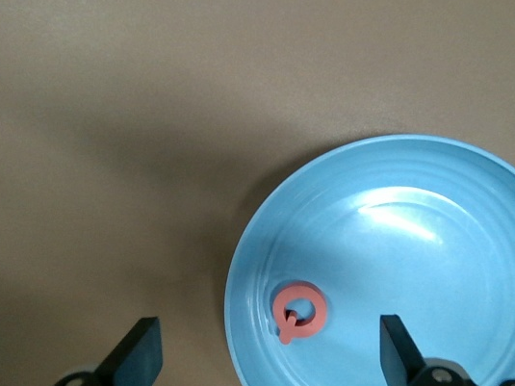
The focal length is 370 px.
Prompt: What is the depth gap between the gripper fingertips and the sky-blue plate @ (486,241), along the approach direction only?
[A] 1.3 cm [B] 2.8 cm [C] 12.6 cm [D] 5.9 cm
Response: [D]

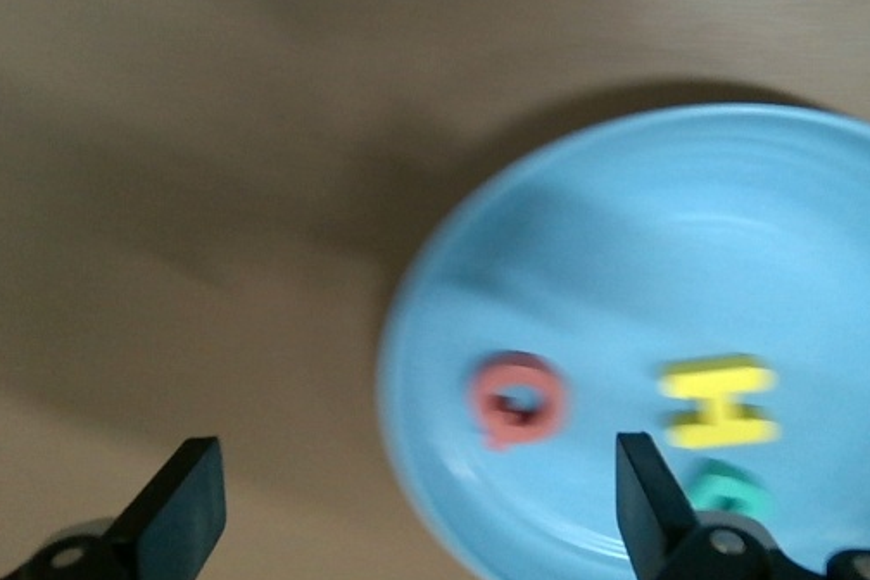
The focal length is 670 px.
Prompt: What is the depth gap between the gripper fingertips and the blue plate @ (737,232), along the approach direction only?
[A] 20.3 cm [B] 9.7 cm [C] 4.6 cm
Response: [C]

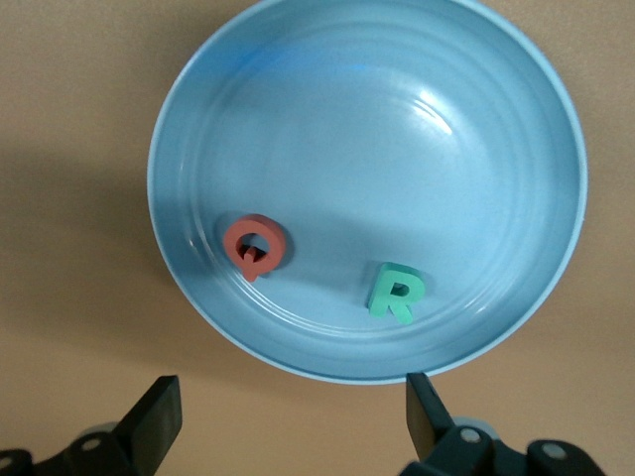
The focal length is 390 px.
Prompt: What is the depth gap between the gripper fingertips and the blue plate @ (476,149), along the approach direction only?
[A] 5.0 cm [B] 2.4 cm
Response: [B]

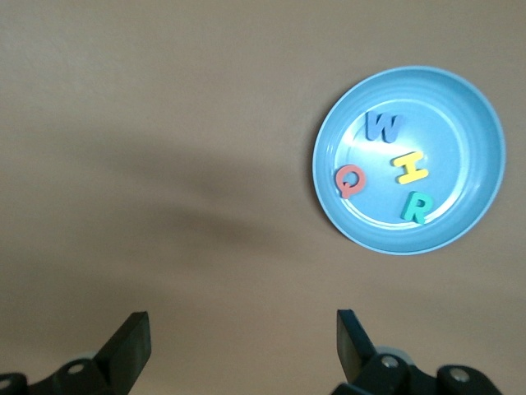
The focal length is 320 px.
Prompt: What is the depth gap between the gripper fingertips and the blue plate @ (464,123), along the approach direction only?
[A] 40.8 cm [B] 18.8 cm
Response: [B]

